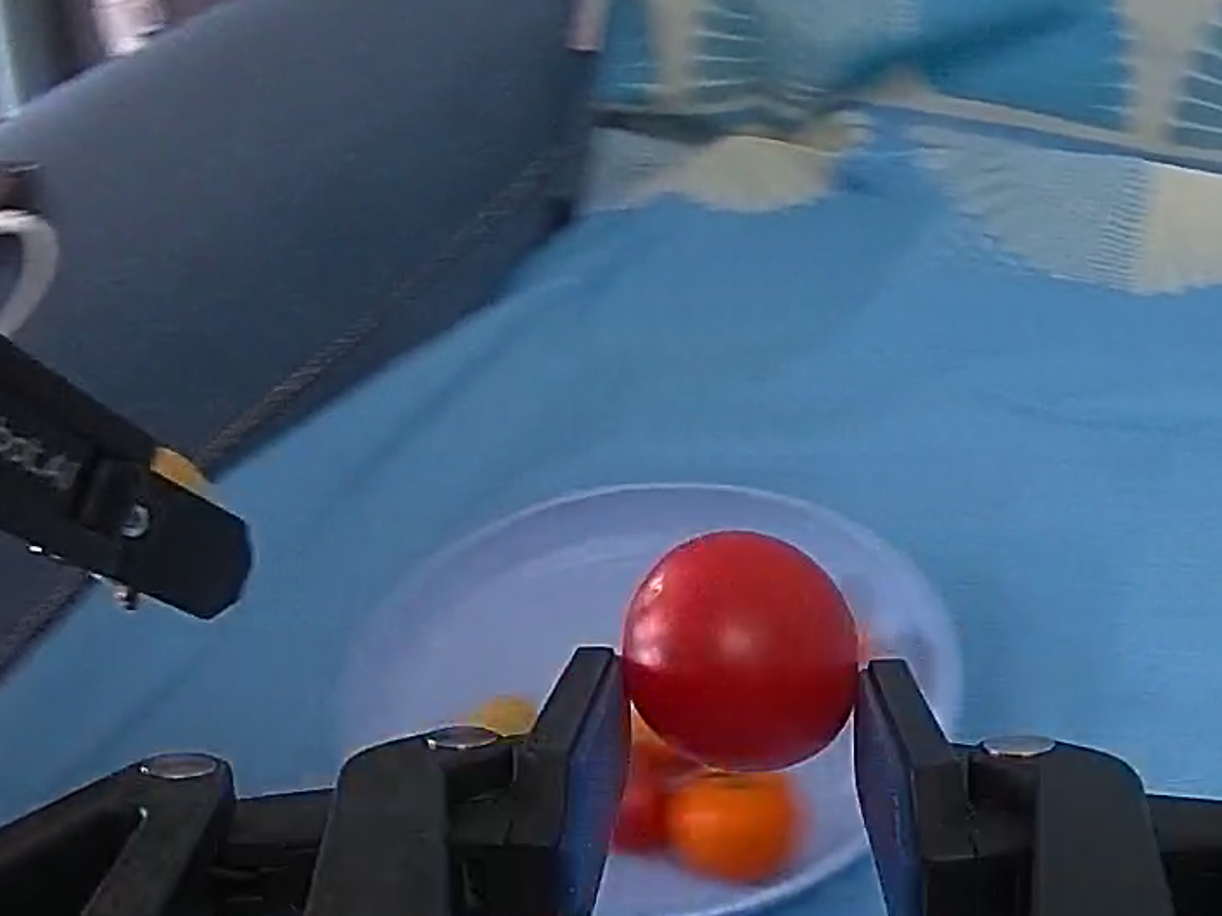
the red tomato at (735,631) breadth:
2.4 cm
